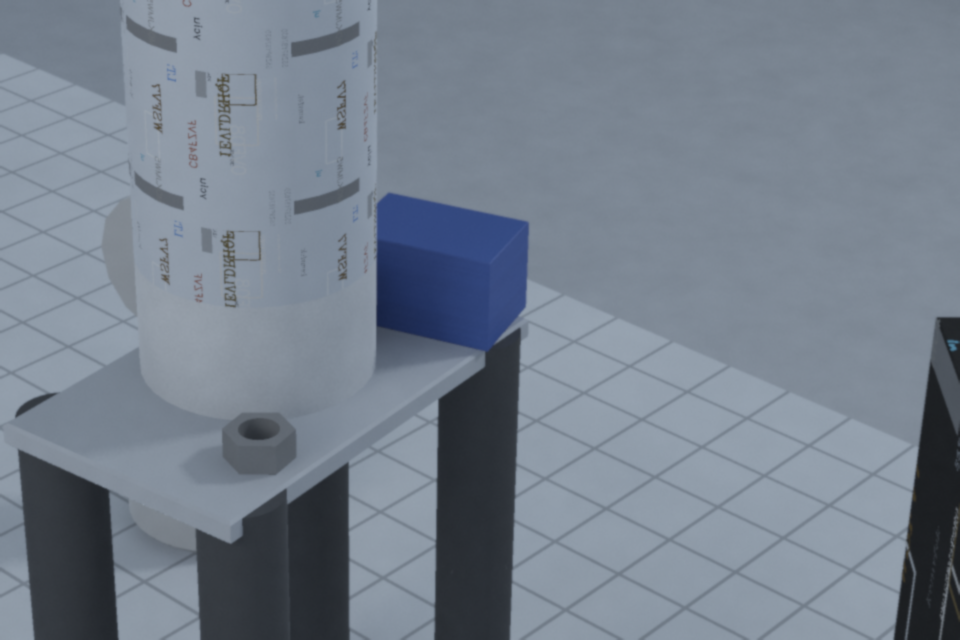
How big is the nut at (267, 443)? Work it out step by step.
Actual size ~ 2.2 cm
Edges: (222, 443), (295, 443)
Size in the image = 295 - 222 = 73 px
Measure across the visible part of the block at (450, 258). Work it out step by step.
Actual size ~ 4.5 cm
Edges: (434, 338), (461, 208)
Size in the image = sqrt((461 - 434)**2 + (338 - 208)**2) = 133 px
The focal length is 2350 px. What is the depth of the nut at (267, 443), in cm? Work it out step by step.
Depth = focal length * actual size / size in the image = 2350 * 2.2 / 73 = 70.8 cm
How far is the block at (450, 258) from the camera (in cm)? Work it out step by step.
Depth = focal length * actual size / size in the image = 2350 * 4.5 / 133 = 79.5 cm
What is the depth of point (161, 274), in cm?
71.3
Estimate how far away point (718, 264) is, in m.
2.875
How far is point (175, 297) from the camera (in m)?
0.712
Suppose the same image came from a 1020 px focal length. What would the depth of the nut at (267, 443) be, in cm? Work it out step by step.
Depth = focal length * actual size / size in the image = 1020 * 2.2 / 73 = 30.7 cm
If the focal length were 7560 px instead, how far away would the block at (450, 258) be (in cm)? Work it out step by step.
Depth = focal length * actual size / size in the image = 7560 * 4.5 / 133 = 255.8 cm
